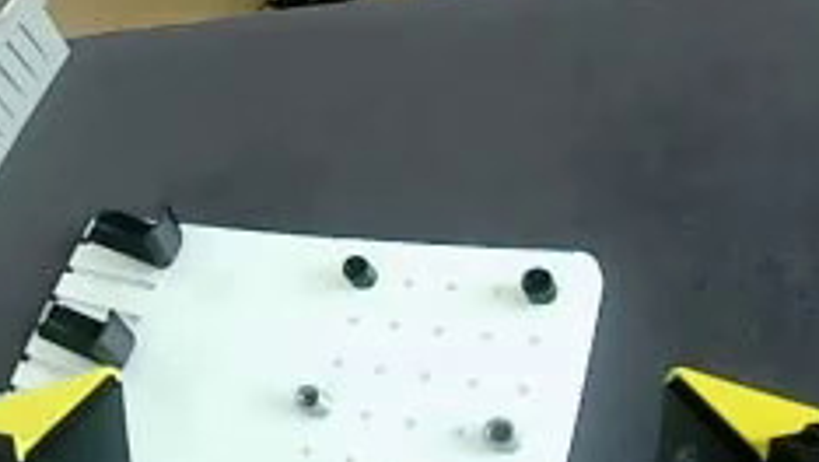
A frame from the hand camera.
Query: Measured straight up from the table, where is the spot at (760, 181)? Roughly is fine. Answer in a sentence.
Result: The spot at (760, 181) is 0 centimeters above the table.
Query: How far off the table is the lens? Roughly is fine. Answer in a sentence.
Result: The camera is 26 centimeters above the table.
